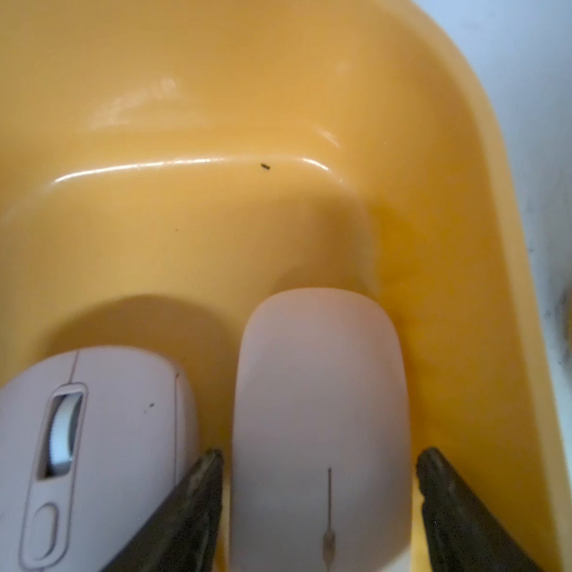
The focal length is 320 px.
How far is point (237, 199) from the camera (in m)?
0.126
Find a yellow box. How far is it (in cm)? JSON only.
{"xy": [487, 247], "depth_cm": 7.5}
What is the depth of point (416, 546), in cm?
9.8
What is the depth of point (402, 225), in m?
0.112
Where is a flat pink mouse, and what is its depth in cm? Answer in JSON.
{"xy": [317, 376], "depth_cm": 9.9}
